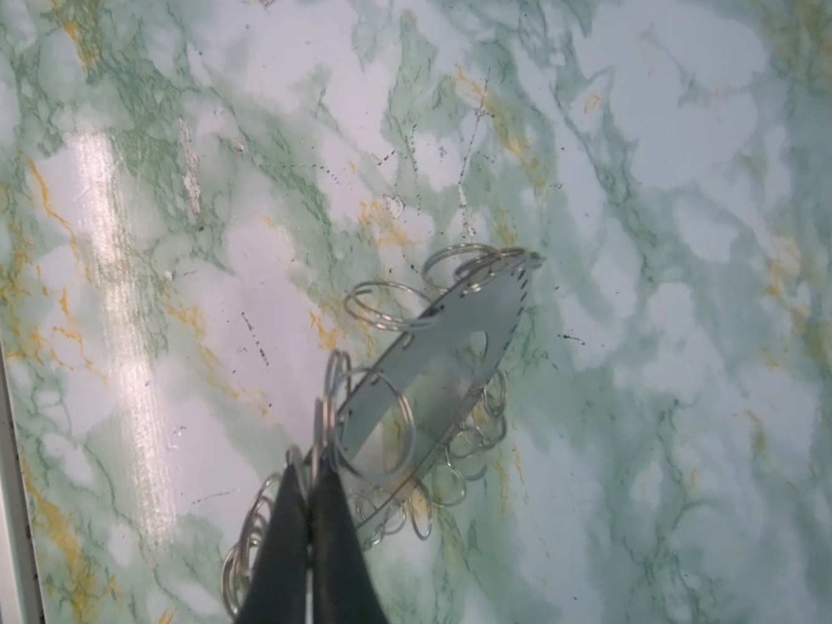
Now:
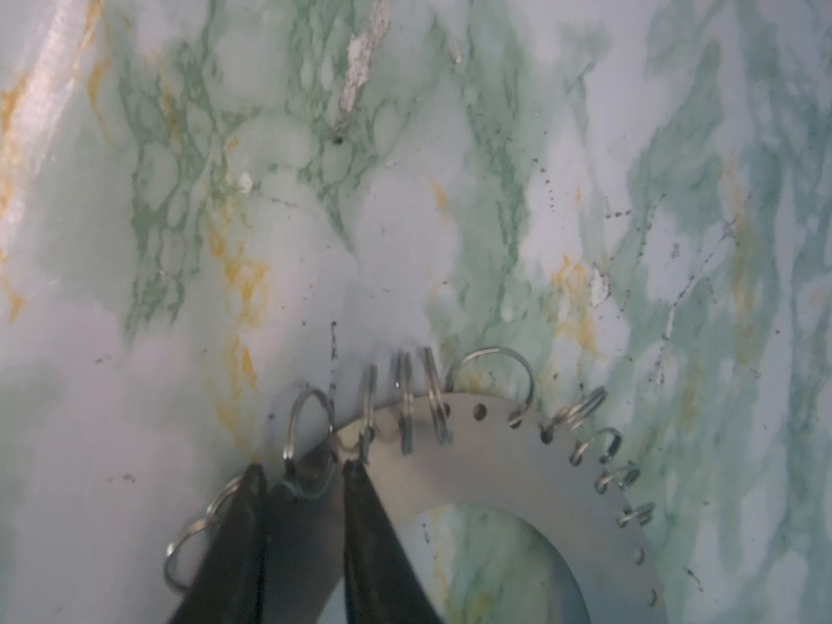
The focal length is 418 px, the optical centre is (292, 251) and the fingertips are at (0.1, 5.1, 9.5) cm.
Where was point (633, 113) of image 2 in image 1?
[366, 96]
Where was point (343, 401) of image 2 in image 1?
[266, 346]
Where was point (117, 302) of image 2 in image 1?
[141, 357]
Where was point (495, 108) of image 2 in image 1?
[275, 156]
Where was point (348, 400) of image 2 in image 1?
[269, 345]
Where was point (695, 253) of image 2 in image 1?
[459, 143]
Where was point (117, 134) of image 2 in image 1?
[107, 289]
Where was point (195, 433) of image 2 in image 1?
[202, 395]
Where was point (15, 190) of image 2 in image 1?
[82, 335]
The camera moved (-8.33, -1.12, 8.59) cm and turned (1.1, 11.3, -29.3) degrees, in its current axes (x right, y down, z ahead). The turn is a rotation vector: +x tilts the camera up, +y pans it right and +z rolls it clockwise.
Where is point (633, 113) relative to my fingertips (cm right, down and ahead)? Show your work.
In image 1: (366, 96)
Lens distortion: small
Corrected for the turn = (366, 96) rotated by (-1.1, -11.3, 29.3) degrees = (348, 143)
Disparity in x = 348 − 633 = -285 px
Pixels from centre = 348 − 292 = 56 px
Depth = (focal length × move right − pixels from centre × move ahead) ÷ disparity = (418 × (-8.33) − 56 × 8.59) ÷ (-285) = (-3481.94 − 481.04) ÷ (-285) = -3962.98 ÷ (-285) = 13.9 cm
Right of the camera ≈ 11.3 cm
Down from the camera ≈ -4.3 cm
Offset = (right, down, depth) − fingertips = (11.3, -4.3, 13.9) − (0.1, 5.1, 9.5) = (11.2, -9.4, 4.4) cm
Is that point where the fingertips would close? no
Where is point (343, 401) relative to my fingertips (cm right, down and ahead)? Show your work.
In image 1: (266, 346)
Lens distortion: small
Corrected for the turn = (266, 346) rotated by (-1.1, -11.3, 29.3) degrees = (136, 311)
Disparity in x = 136 − 343 = -207 px
Pixels from centre = 136 − 292 = -156 px
Depth = (focal length × move right − pixels from centre × move ahead) ÷ disparity = (418 × (-8.33) − (-156) × 8.59) ÷ (-207) = (-3481.94 − (-1340.04)) ÷ (-207) = -2141.9 ÷ (-207) = 10.3 cm
Right of the camera ≈ 1.2 cm
Down from the camera ≈ 3.4 cm
Offset = (right, down, depth) − fingertips = (1.2, 3.4, 10.3) − (0.1, 5.1, 9.5) = (1.1, -1.7, 0.8) cm
Is that point where the fingertips would close? maybe
